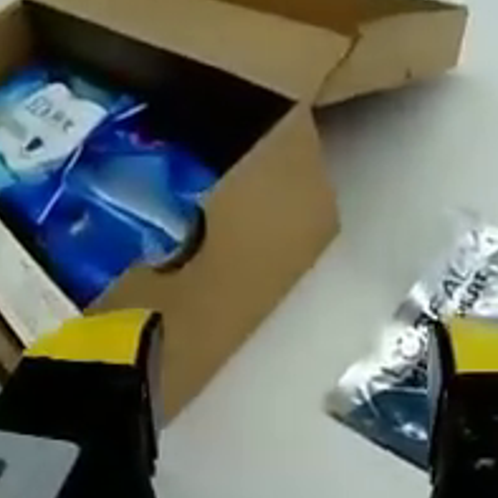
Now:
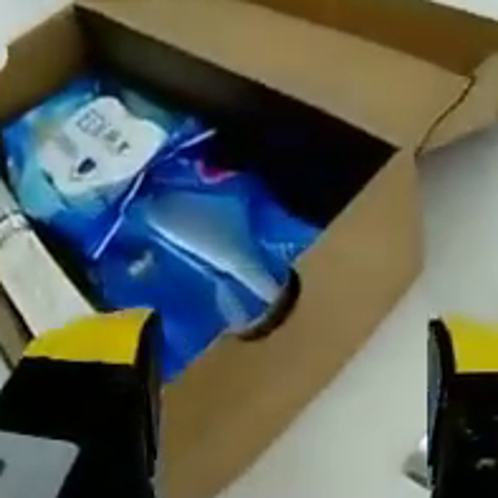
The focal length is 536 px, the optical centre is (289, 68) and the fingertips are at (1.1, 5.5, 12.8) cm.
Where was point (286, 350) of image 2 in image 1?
[205, 290]
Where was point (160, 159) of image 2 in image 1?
[98, 131]
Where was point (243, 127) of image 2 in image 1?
[171, 98]
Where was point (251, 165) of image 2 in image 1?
[180, 135]
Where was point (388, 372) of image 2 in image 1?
[310, 319]
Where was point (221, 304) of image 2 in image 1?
[145, 249]
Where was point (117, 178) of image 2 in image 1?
[61, 152]
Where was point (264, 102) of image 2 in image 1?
[189, 74]
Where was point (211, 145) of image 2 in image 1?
[143, 117]
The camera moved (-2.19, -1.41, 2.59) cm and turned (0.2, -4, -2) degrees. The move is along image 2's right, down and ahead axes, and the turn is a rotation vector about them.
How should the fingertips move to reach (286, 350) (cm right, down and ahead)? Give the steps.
In image 1: (205, 290)
Lens distortion: too large to triangulate
Depth ≈ 16.5 cm
Right of the camera ≈ -0.1 cm
Down from the camera ≈ 9.6 cm
Offset = (right, down, depth) - fingertips = (-0.1, 9.6, 16.5) - (1.1, 5.5, 12.8) = (-1.2, 4.1, 3.7) cm
Would closing now pinch that exact spot? no
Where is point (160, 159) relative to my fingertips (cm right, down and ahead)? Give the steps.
In image 1: (98, 131)
Lens distortion: significant, but it mostly cancels in the depth
With the camera's turn undone = (98, 131) rotated by (-0.2, 4, 2) degrees = (137, 126)
Shift in y = 126 - 159 = -33 px
Pixels from centre = 126 - 68 = 58 px
Depth = (focal length × move down - pixels from centre × move ahead) / shift = (536 × (-1.41) - 58 × 2.59) / (-33) = (-755.76 - 150.22) / (-33) = -905.98 / (-33) = 27.5 cm
Right of the camera ≈ -6.8 cm
Down from the camera ≈ 4.8 cm
Offset = (right, down, depth) - fingertips = (-6.8, 4.8, 27.5) - (1.1, 5.5, 12.8) = (-7.9, -0.7, 14.7) cm
Would closing now pinch that exact spot? no
